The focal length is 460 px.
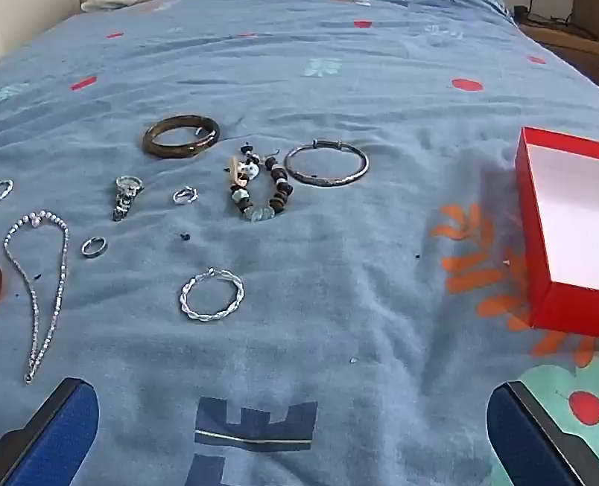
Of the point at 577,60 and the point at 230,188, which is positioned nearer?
the point at 230,188

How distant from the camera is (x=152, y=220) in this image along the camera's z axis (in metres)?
0.336

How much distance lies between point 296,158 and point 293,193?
5.7cm

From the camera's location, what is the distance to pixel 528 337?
0.239 meters

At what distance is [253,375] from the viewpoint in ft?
0.753

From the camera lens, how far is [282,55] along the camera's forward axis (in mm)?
661

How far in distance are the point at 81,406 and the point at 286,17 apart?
976 mm

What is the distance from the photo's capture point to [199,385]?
22.5 cm

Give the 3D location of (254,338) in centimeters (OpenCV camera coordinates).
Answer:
(-2.5, 5.2, 24.6)

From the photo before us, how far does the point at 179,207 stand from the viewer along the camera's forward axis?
0.345 m

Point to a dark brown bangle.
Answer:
(181, 136)

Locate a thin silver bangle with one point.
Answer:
(326, 162)

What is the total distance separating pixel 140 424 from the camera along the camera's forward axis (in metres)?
0.208

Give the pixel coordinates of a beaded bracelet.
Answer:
[261, 187]

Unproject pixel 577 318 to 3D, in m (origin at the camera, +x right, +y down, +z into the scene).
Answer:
(0.161, 0.043, 0.228)

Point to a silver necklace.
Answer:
(40, 283)

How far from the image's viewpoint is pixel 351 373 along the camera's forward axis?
8.98 inches

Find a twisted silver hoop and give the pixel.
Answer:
(211, 295)

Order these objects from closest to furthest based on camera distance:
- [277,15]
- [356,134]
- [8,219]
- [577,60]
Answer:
[8,219] → [356,134] → [277,15] → [577,60]

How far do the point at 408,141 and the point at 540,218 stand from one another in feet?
0.611

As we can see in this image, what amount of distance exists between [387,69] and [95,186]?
431 mm

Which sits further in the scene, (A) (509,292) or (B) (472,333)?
(A) (509,292)
